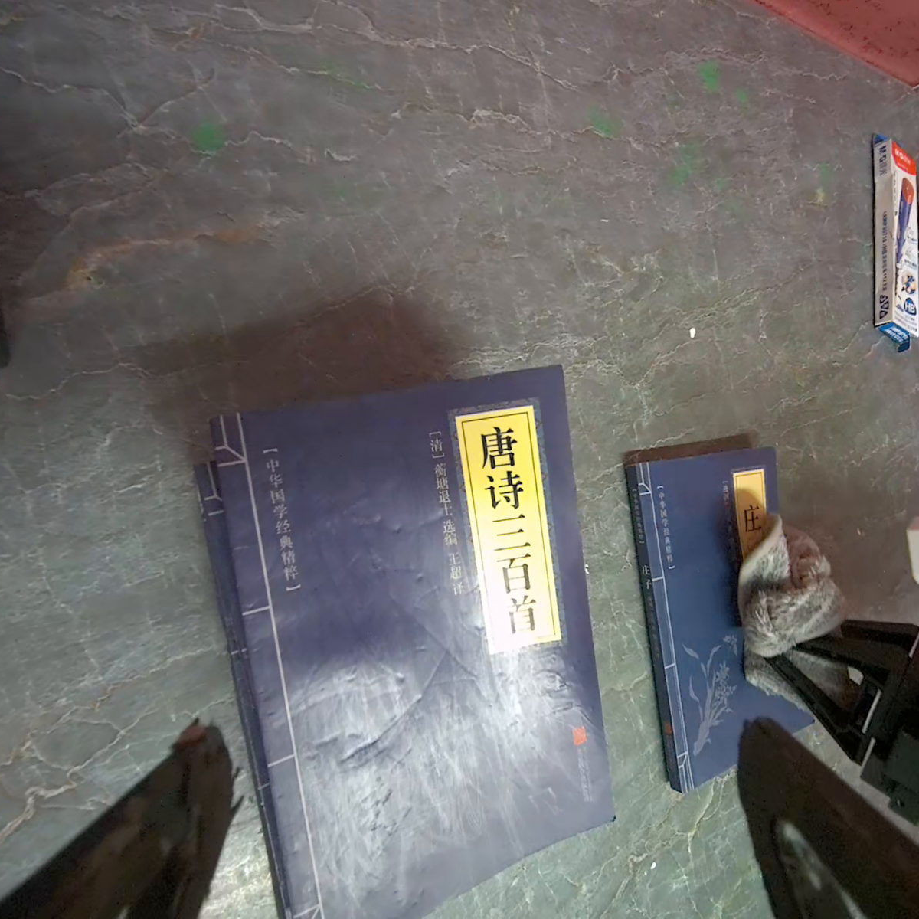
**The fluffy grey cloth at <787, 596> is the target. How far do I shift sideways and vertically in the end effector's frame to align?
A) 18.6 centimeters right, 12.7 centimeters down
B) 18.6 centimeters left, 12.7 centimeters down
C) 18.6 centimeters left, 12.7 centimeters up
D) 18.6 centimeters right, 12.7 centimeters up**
A

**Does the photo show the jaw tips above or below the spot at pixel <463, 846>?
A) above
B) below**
A

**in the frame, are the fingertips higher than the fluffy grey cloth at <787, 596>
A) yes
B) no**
B

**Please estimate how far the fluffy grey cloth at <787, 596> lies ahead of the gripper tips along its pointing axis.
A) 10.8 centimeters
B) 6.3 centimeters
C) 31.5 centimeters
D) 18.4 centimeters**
D

